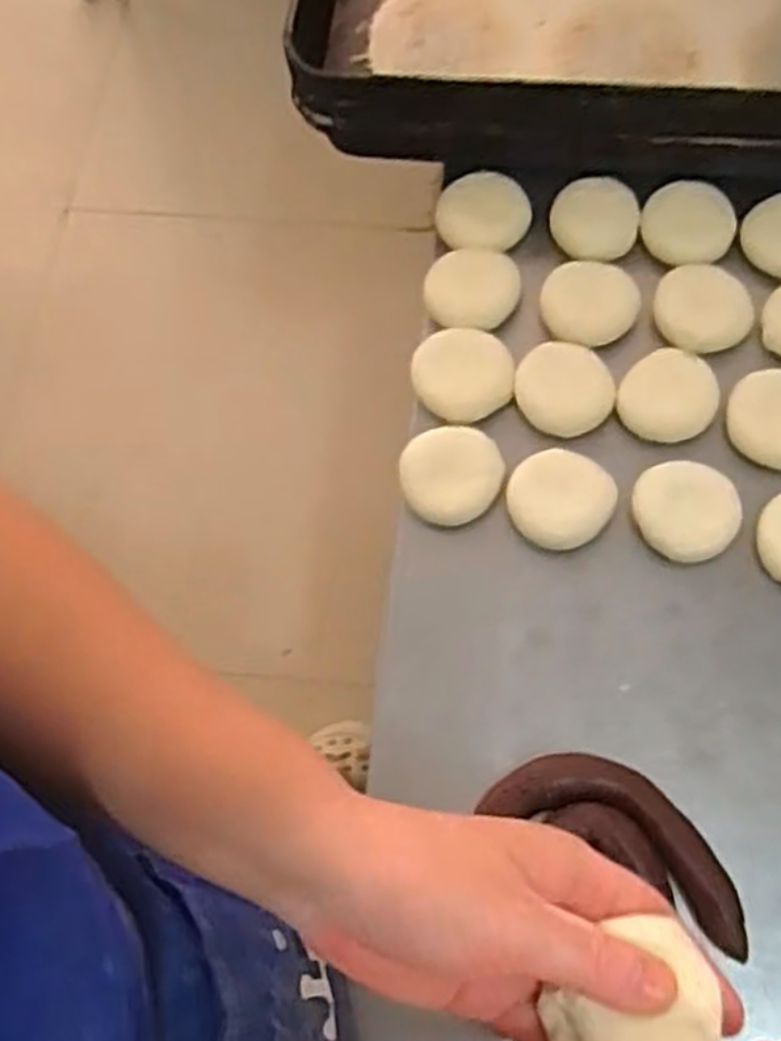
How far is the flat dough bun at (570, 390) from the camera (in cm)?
65.6
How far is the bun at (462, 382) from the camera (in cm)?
66.5
